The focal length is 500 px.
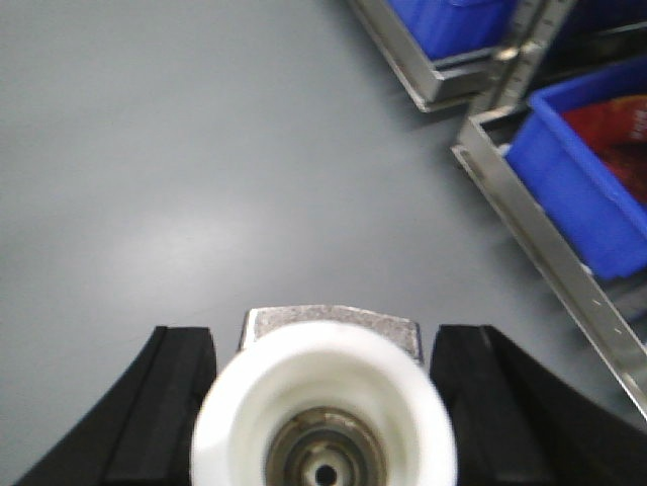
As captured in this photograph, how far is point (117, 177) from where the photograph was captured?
4.331 feet

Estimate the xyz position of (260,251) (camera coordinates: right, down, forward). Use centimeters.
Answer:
(-15.4, 6.2, 123.2)

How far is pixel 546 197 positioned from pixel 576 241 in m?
0.108

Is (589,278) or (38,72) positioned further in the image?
(38,72)

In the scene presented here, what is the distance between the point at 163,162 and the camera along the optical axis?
1.349m

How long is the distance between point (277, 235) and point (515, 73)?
0.669 m

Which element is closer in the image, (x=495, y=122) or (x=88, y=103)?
(x=495, y=122)

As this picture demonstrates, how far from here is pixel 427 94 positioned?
1215 mm

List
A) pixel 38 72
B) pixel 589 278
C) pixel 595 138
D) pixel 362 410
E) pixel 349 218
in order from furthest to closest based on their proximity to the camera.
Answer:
pixel 38 72 > pixel 349 218 > pixel 595 138 > pixel 589 278 > pixel 362 410

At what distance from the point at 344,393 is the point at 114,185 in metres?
1.321

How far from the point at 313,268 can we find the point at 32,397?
654 mm

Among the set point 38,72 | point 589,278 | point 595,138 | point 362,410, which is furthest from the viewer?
point 38,72

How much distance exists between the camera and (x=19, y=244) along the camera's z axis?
1214 millimetres

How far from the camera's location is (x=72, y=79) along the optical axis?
58.46 inches

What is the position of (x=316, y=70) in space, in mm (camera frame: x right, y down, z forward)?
(-19, -480, 1541)

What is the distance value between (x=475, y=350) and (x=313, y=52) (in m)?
1.579

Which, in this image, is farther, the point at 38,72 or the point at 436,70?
the point at 38,72

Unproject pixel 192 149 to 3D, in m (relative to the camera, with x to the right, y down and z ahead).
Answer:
(-0.358, -0.212, 1.376)

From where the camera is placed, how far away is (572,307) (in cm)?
100.5

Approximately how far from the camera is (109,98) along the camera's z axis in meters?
1.451

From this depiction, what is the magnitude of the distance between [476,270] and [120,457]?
1.247 m

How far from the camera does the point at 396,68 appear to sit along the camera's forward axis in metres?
1.236

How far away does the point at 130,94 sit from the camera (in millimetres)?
1463
